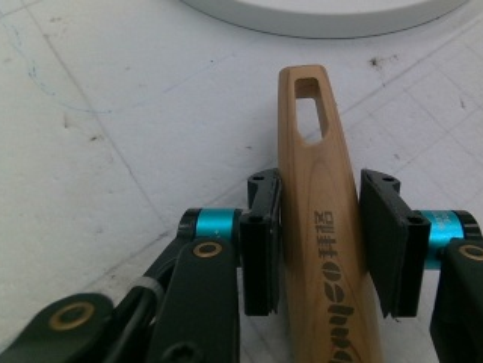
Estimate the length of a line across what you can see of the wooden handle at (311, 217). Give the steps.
Physical span ≈ 1.9 cm
Edges: (283, 222), (358, 211)
Span in the image = √((358 − 283)² + (222 − 211)²) = 76 px
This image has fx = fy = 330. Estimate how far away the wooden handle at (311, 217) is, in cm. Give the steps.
Distance = focal length × physical span ÷ span in the image = 330 × 1.9 ÷ 76 = 8.2 cm
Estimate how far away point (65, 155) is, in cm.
12.0
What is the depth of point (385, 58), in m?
0.14
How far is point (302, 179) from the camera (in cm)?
8.4
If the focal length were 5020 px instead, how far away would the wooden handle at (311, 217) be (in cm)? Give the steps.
Distance = focal length × physical span ÷ span in the image = 5020 × 1.9 ÷ 76 = 125.5 cm
